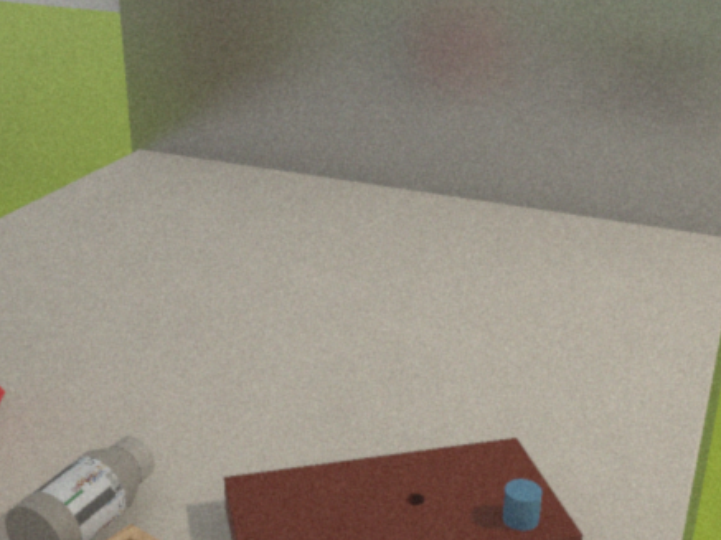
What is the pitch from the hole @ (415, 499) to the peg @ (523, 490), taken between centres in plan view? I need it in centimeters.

6.3

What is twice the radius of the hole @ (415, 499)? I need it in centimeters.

1.2

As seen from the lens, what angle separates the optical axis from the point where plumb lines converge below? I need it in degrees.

65

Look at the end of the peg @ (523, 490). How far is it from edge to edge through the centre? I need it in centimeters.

2.1

